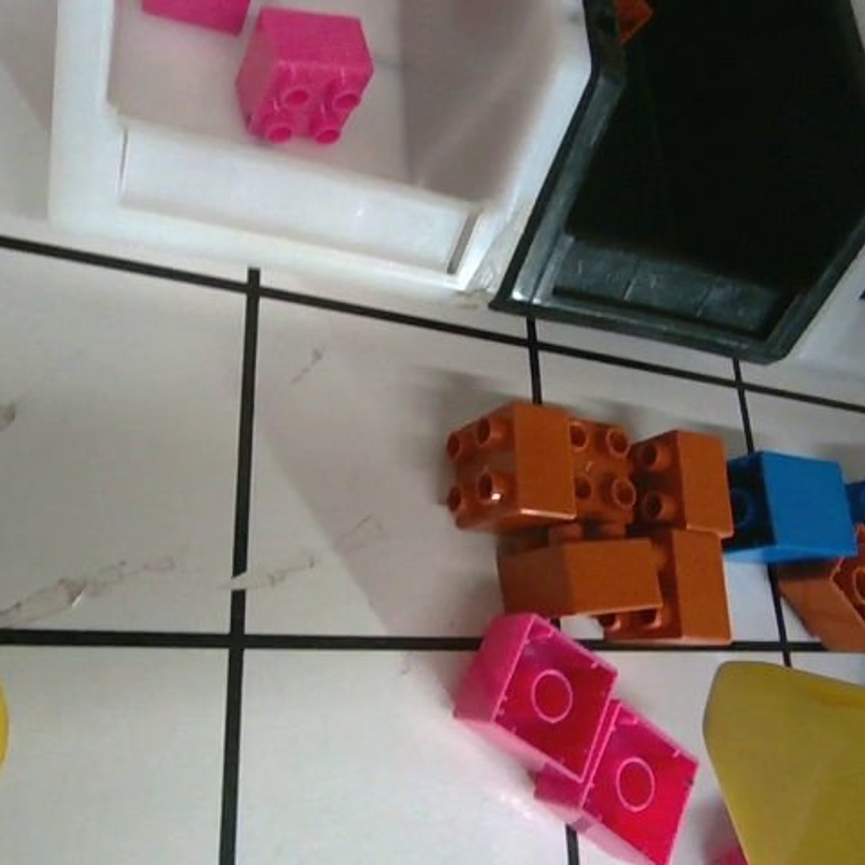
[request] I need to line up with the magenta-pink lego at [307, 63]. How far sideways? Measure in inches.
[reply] Left 0.5 in.
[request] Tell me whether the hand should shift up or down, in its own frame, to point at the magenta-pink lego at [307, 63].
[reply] Up.
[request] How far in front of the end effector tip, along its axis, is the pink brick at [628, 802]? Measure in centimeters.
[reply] 5.6 cm.
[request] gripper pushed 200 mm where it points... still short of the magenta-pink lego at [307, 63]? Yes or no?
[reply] No.
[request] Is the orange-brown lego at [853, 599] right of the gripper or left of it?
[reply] Right.
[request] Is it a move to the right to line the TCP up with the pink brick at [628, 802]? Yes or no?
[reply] Yes.
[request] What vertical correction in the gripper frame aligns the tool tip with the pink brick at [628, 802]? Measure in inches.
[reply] Down 3.9 in.
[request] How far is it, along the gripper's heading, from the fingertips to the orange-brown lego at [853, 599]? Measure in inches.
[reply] 4.9 in.
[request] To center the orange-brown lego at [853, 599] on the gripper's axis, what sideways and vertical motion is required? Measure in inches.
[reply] Right 6.8 in, then down 3.4 in.
